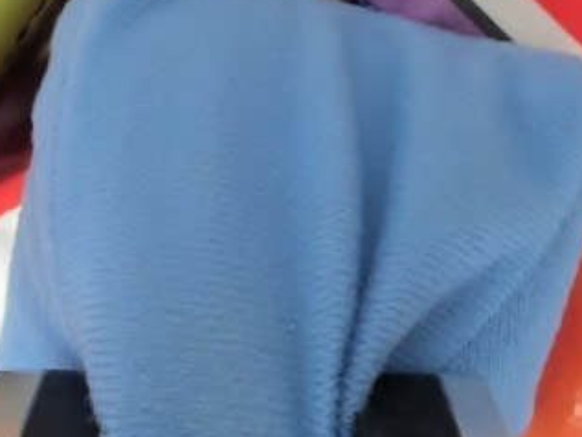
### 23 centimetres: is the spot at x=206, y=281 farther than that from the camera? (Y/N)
N

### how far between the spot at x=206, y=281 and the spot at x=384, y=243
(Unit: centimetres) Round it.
Just about 2 centimetres.

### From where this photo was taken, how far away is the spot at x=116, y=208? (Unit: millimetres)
103 millimetres.

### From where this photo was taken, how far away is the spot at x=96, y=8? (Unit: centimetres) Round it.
I'd say 11 centimetres.

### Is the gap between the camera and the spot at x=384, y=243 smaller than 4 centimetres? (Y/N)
N

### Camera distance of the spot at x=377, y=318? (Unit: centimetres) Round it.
10 centimetres.

